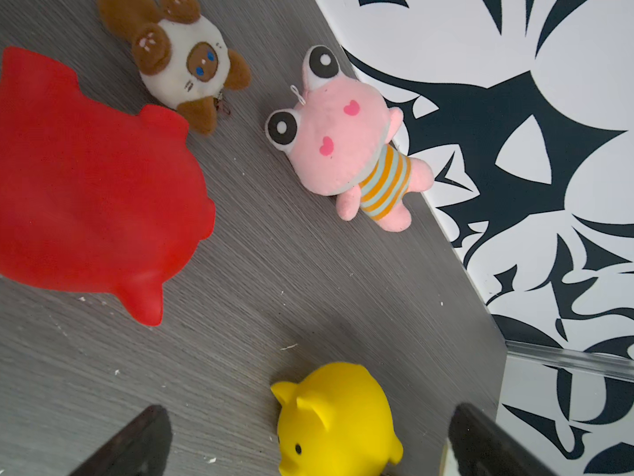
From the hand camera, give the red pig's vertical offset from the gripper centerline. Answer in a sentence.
It's 0.055 meters up.

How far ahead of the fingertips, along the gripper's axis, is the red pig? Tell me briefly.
Roughly 0.066 meters ahead of the tips.

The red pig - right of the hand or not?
Nope.

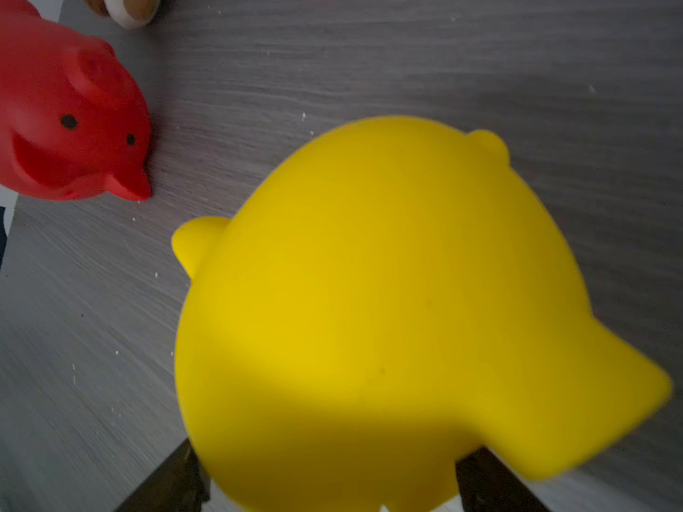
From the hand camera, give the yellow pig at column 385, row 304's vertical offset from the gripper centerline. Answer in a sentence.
It's 0.054 meters up.

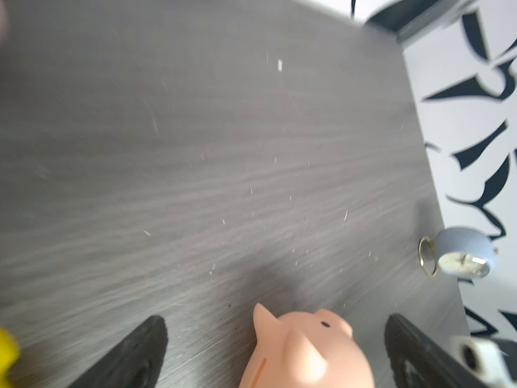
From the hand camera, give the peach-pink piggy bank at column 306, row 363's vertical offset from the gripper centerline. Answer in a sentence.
It's 0.075 meters down.

